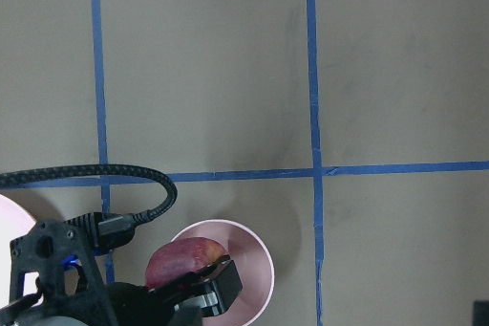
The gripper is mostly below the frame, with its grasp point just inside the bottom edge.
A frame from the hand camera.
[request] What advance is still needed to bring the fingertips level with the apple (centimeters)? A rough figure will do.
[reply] The apple is 20 cm ahead.
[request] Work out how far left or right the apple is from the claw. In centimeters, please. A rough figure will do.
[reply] Approximately 11 cm to the left.
